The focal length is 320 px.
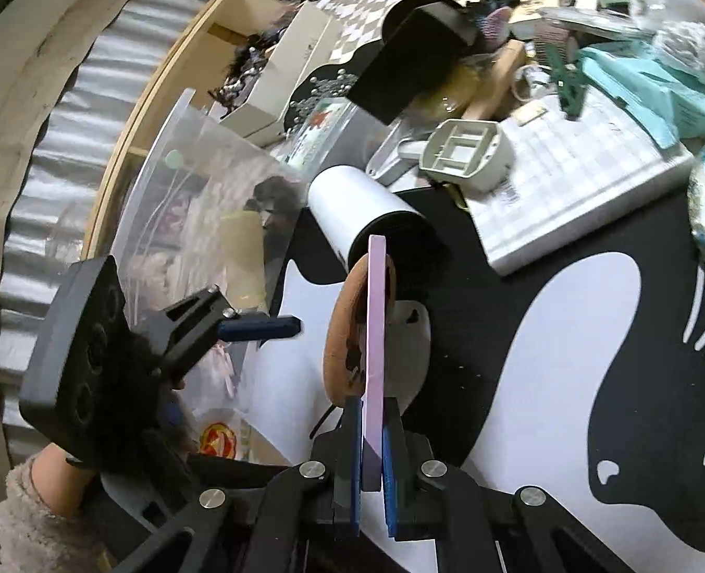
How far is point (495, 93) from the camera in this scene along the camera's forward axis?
194 mm

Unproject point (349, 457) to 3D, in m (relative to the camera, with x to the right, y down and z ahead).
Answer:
(-0.001, 0.047, 0.080)

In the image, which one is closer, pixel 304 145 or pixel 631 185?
pixel 631 185

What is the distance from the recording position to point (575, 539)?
0.040m

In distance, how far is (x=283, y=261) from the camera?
395mm

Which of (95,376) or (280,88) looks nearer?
(95,376)

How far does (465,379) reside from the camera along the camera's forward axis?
7.13 inches

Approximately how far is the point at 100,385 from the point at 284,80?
558 mm

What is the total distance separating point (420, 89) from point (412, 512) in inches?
9.58

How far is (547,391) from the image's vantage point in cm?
14.2

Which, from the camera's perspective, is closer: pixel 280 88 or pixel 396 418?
pixel 396 418

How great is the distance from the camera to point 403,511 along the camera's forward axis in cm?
6.3

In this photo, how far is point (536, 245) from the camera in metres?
0.158

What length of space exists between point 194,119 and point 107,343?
0.260 meters

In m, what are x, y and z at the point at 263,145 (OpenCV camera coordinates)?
(-0.185, -0.296, 0.607)

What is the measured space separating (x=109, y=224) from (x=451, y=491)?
2.928 feet

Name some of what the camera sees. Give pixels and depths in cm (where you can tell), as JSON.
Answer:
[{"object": "flat purple box", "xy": [376, 330], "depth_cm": 11.3}, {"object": "white carton", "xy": [283, 80], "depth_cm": 48.4}, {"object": "black-and-white mat", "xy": [601, 392], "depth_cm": 11.8}, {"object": "clear plastic container", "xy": [194, 216]}]

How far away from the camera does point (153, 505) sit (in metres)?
0.115
